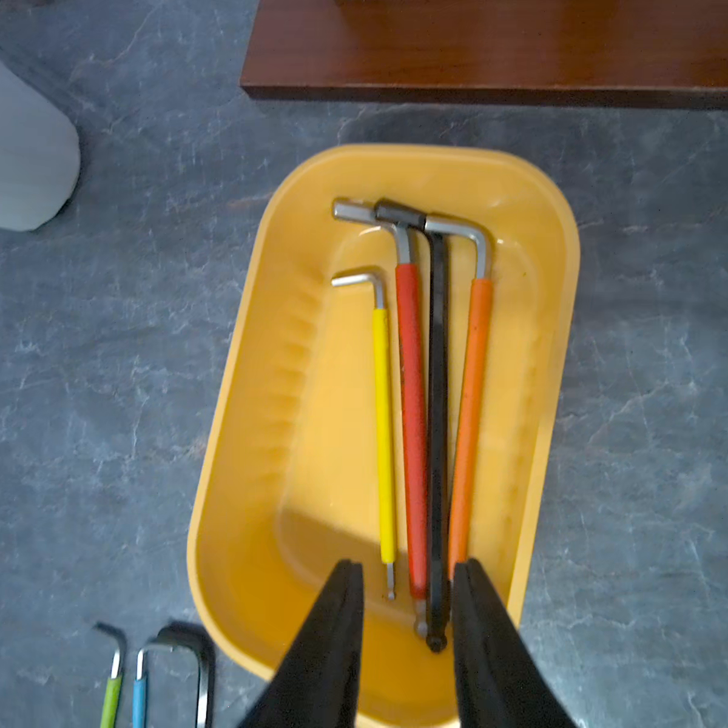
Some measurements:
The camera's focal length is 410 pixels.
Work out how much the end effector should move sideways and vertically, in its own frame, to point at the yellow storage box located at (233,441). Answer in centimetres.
9.2 to the left; 5.0 down

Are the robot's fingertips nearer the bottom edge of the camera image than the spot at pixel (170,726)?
no

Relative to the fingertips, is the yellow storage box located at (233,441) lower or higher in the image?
higher

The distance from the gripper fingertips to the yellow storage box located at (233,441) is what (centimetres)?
15.7

